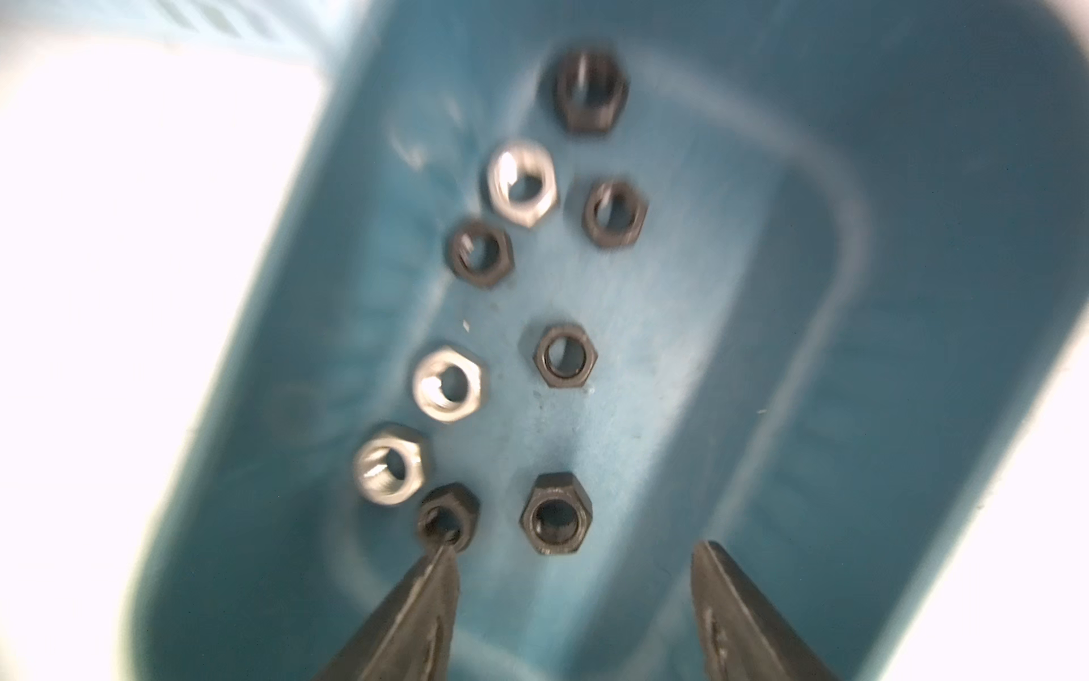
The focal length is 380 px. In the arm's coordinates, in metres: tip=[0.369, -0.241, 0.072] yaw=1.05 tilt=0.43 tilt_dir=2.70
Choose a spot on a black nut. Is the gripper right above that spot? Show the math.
Black nut: at (557, 516)
Spot straight below the gripper: (562, 484)
Gap right in the image ≈ -0.001 m
Gap up in the image ≈ -0.014 m
Image right, in the arm's axes = (cos(yaw), sin(yaw)) = (cos(1.05), sin(1.05)) = (0.498, 0.867)
Image up, in the arm's axes = (-sin(yaw), cos(yaw)) = (-0.867, 0.498)
Move = gap right × image right + gap up × image up = -0.001 × (0.498, 0.867) + (-0.014) × (-0.867, 0.498) = (0.012, -0.008) m
Target = tip + move = (0.369, -0.241) + (0.012, -0.008) = (0.381, -0.249) m
Length of the move = √(0.012² + (-0.008)²) = 0.014 m
Lined up (within 0.02 m)? 0.014 < 0.02, so yes
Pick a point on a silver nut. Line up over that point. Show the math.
Silver nut: at (523, 159)
Spot straight below the gripper: (562, 484)
Gap right in the image ≈ -0.012 m
Gap up in the image ≈ 0.108 m
Image right, in the arm's axes = (cos(yaw), sin(yaw)) = (cos(1.05), sin(1.05)) = (0.498, 0.867)
Image up, in the arm's axes = (-sin(yaw), cos(yaw)) = (-0.867, 0.498)
Move = gap right × image right + gap up × image up = -0.012 × (0.498, 0.867) + 0.108 × (-0.867, 0.498) = (-0.100, 0.043) m
Target = tip + move = (0.369, -0.241) + (-0.100, 0.043) = (0.269, -0.198) m
Length of the move = √((-0.100)² + 0.043²) = 0.109 m
Lined up already (within 0.02 m)? 0.109 ≥ 0.02, so no
